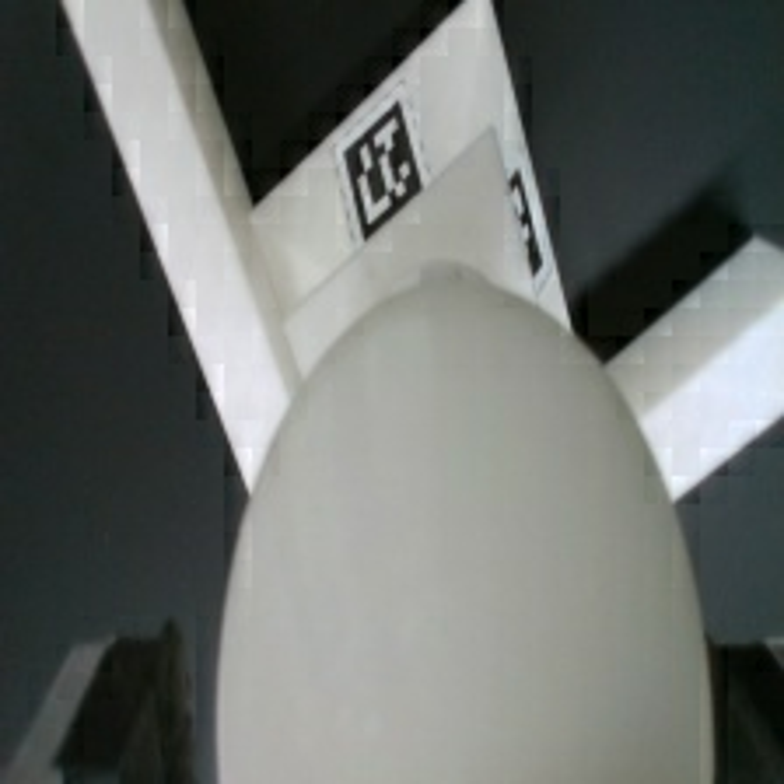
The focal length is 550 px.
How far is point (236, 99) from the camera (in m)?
0.182
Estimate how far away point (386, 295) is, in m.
0.130
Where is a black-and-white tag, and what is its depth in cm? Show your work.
Pixel: (379, 159)
Edges: (342, 171), (421, 156)
Size in the image = sqrt((421 - 342)**2 + (171 - 156)**2) = 80 px
True size ~ 2.5 cm
Distance = focal length * true size / size in the image = 550 * 2.5 / 80 = 17.2 cm
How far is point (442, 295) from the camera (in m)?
0.073
